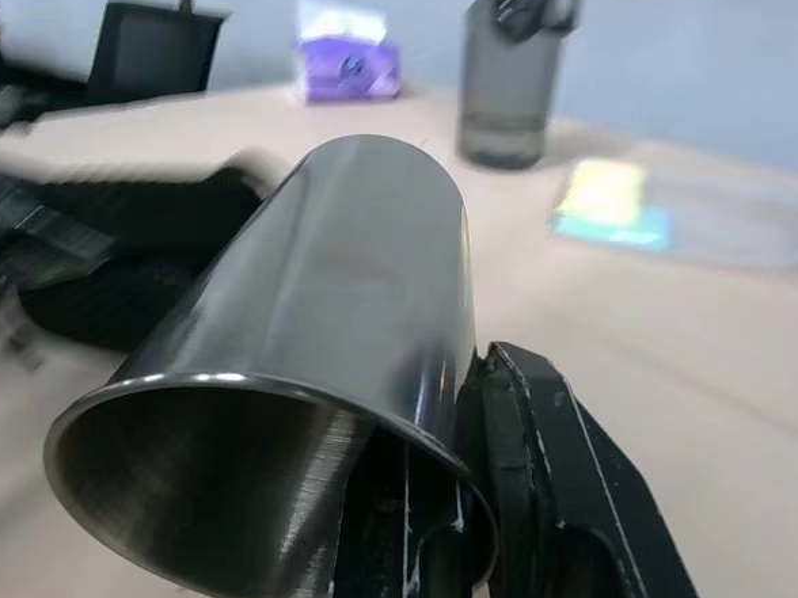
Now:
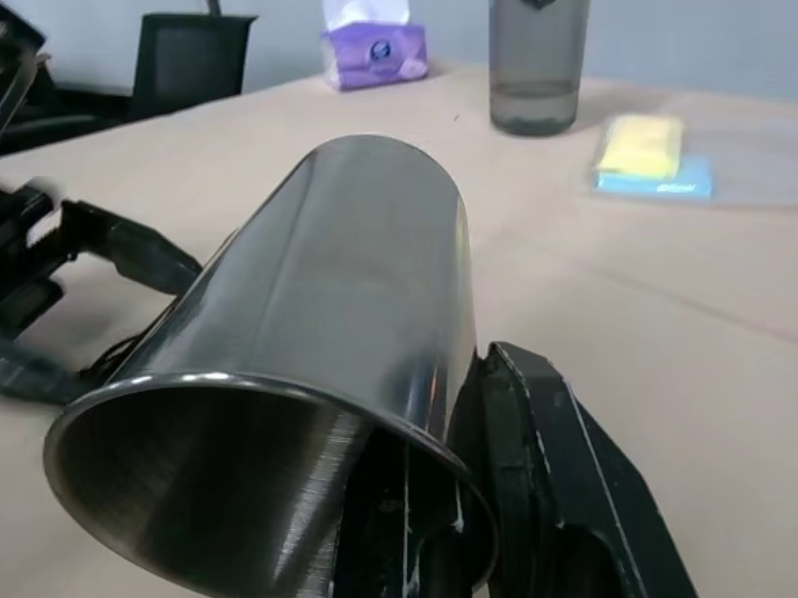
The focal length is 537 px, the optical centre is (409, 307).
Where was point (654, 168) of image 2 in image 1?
[618, 214]
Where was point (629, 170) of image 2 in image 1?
[593, 213]
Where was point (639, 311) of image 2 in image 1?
[597, 360]
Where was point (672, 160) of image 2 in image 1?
[635, 208]
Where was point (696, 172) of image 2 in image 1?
[656, 223]
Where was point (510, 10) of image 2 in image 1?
[485, 43]
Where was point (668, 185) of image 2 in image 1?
[629, 232]
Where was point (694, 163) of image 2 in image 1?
[654, 213]
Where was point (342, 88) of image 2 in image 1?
[311, 100]
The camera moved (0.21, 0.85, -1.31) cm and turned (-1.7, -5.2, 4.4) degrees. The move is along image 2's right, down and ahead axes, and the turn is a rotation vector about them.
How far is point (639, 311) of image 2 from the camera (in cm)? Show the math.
Match in image 1: (597, 360)
Lens distortion: small
Corrected for the turn = (597, 360) rotated by (1.7, 5.2, -4.4) degrees = (656, 329)
Parallax in y = 329 - 311 = 18 px
Pixels from centre = 329 - 307 = 22 px
Depth = (focal length * move down - pixels from centre * move ahead) / parallax = (537 * 0.85 - 22 * (-1.31)) / 18 = (456.45 - (-28.82)) / 18 = 485.27 / 18 = 27.0 cm
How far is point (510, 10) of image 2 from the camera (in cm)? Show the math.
Match in image 1: (485, 43)
Lens distortion: small
Corrected for the turn = (485, 43) rotated by (1.7, 5.2, -4.4) degrees = (515, 11)
Parallax in x = 515 - 510 = 5 px, too small to triangulate
Depth ≈ 44.1 cm
